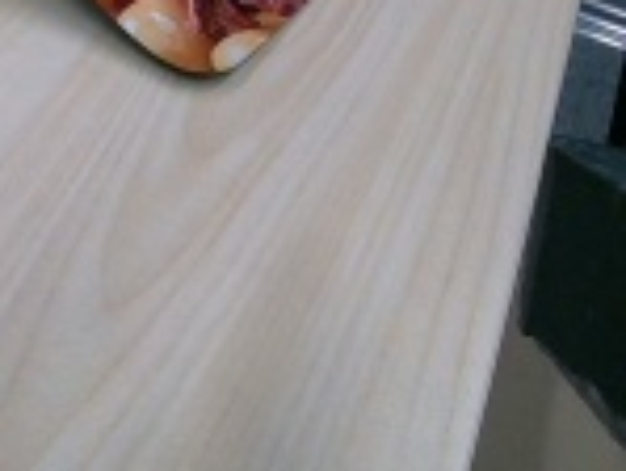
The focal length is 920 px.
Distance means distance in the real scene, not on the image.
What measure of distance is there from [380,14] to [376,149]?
0.049 metres

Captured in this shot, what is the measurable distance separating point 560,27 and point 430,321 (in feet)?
0.353

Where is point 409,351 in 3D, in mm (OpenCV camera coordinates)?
(17, 21, 183)

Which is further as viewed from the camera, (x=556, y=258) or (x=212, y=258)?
(x=212, y=258)

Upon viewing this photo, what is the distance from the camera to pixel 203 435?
0.528 ft

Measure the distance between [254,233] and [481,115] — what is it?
69 millimetres

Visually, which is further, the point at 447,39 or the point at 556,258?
the point at 447,39

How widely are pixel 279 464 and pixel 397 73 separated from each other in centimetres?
10.7

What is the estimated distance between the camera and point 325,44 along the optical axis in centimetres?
23.1

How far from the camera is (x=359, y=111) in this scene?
0.219 meters

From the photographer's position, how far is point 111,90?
203 millimetres

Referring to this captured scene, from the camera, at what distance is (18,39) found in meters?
0.206

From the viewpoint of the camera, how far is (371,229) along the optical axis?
19.8cm

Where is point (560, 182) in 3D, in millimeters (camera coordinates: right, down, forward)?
(24, -6, 99)

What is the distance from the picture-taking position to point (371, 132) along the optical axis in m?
0.215

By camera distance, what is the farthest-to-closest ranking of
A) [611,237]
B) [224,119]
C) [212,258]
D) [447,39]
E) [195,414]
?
[447,39] → [224,119] → [212,258] → [195,414] → [611,237]

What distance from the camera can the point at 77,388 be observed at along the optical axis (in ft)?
0.523

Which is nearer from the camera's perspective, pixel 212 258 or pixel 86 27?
pixel 212 258

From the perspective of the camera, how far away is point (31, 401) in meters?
0.156

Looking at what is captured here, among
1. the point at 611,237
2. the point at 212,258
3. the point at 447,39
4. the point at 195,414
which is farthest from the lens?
the point at 447,39

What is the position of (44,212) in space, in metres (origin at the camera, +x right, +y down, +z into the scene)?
(-0.054, -0.004, 0.179)

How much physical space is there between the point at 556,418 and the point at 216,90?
0.132 m

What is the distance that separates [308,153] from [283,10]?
47 mm
